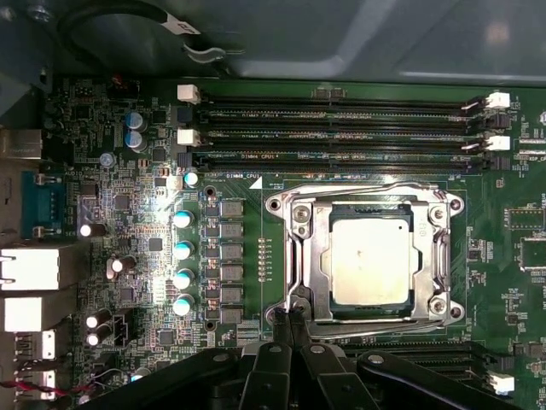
Estimate how far from the lens the small square silvery-grey cpu located at (369,260) is. I need it in millimetres.
=> ~167 millimetres.
Depth estimate for the metal-framed socket located at (294,257), please. I need it in millimetres.
=> ~169 millimetres.
What distance is there between the metal-framed socket located at (294,257) and the small square silvery-grey cpu located at (369,260)? I need it in millimetres.
=> ~37 millimetres.
The point at (158,358) and the green motherboard located at (154,214): distance? I need it in millimetres.
=> ~72 millimetres.
How far from the camera would you say the green motherboard located at (154,214) is? I need it in millimetres.
=> ~169 millimetres.
